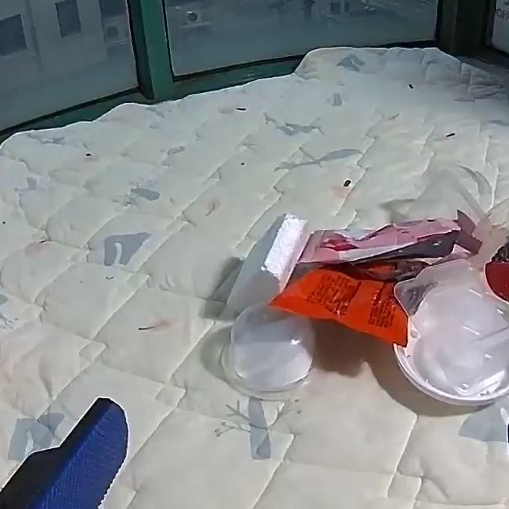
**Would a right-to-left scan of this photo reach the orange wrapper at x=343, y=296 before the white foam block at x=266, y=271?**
yes

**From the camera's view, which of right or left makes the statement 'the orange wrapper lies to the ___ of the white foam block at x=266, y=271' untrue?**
left

